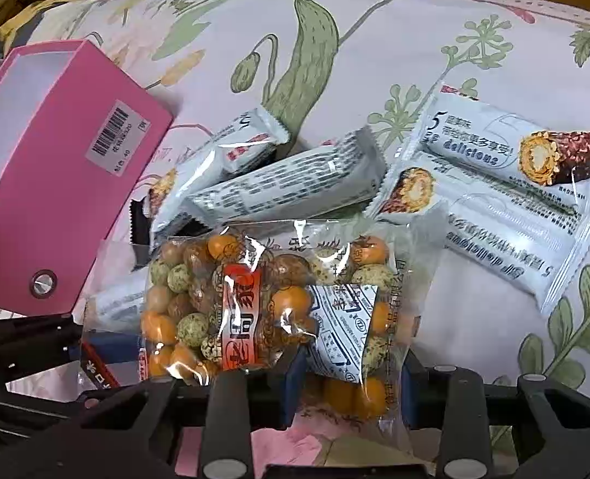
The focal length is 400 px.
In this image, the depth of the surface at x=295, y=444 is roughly 7 in.
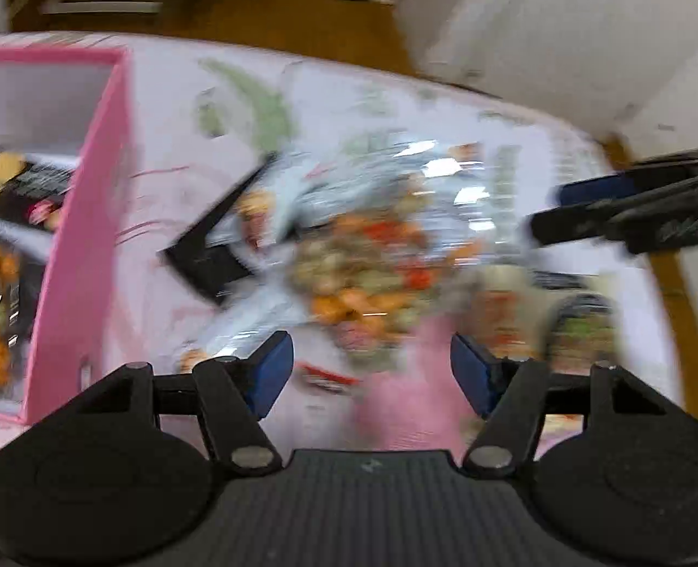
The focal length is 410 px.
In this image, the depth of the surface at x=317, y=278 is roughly 10 in.
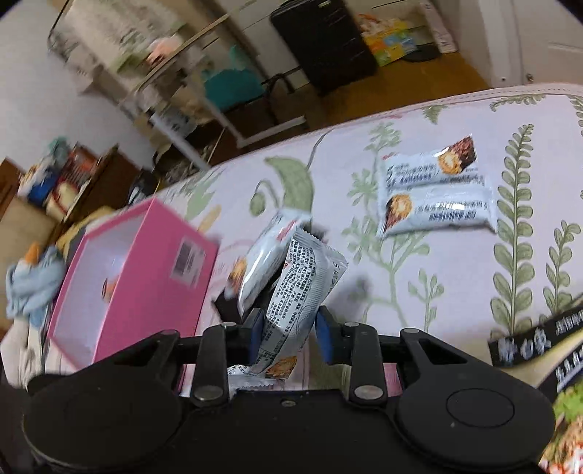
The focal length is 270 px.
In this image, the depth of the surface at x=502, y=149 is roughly 7 in.
